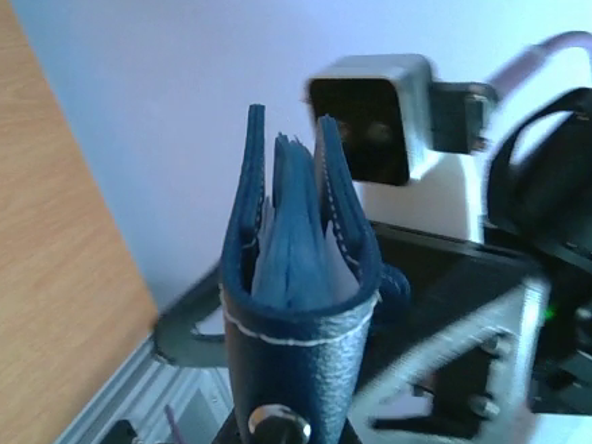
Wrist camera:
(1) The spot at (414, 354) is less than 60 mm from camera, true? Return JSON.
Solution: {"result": false}
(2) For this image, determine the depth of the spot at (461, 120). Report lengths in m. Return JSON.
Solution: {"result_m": 0.182}
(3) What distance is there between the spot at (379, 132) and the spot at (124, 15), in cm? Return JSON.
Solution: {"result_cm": 56.4}
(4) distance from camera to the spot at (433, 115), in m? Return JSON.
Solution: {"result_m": 0.183}
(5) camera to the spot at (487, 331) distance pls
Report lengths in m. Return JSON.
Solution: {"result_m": 0.153}
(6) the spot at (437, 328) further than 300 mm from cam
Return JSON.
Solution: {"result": false}
